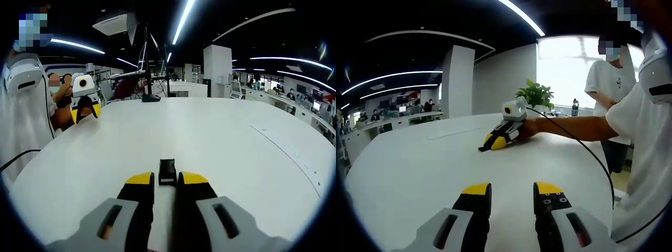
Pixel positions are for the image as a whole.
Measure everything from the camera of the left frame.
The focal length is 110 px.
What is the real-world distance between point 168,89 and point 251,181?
5.693 ft

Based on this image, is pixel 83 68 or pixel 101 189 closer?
pixel 101 189

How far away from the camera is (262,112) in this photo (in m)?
0.375

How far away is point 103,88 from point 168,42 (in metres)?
3.878

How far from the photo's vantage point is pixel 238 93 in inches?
100.00

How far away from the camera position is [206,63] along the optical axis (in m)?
4.448

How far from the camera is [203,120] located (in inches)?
11.71

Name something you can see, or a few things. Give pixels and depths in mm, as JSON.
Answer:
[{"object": "small black plastic buckle", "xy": [168, 169], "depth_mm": 126}, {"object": "white table", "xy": [226, 142], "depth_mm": 192}]

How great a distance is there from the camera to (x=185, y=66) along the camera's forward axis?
5534 millimetres

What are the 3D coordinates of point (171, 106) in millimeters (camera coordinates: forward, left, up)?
(445, -17, 76)

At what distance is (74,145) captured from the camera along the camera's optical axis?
0.627 ft

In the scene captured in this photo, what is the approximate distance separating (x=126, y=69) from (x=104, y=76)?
5.056 feet

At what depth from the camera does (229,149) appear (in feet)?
0.553

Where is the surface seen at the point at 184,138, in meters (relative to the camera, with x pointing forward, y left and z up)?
(0.214, -0.034, -0.025)

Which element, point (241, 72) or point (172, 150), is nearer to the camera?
point (172, 150)

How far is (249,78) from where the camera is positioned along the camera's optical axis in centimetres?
416.6

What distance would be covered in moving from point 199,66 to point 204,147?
6442 mm

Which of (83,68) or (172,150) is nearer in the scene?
(172,150)
